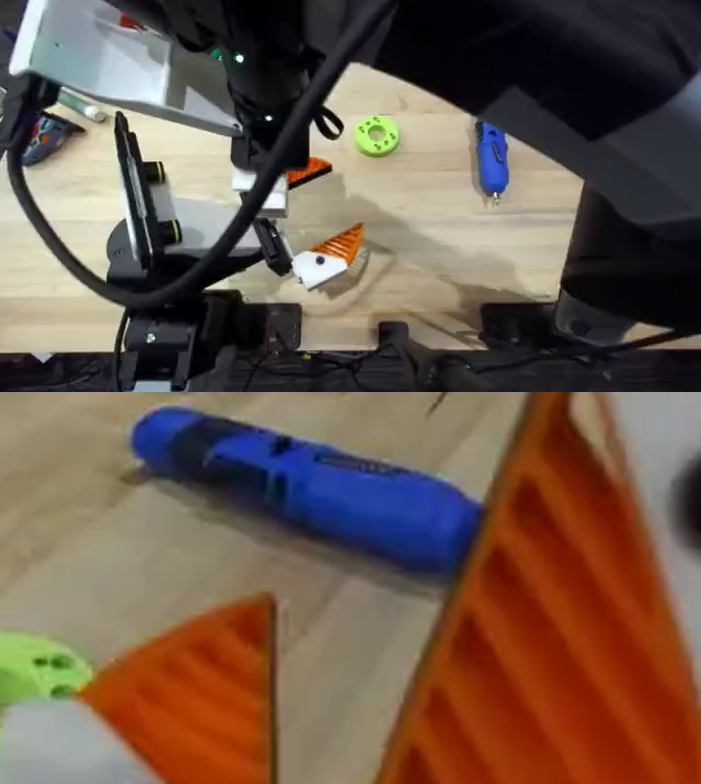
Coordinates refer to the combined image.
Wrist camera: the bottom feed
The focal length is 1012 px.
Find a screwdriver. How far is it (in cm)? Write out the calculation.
Location: (310, 490)
Edge pixels: (287, 524), (318, 444)
Span in the image = √((318 - 287)² + (524 - 444)²) = 86 px
Physical span ≈ 4.5 cm
Distance from the camera = focal length · physical span / span in the image = 1012 · 4.5 / 86 = 53.0 cm
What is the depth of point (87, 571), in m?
0.497
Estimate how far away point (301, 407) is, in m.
0.671
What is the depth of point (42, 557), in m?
0.504
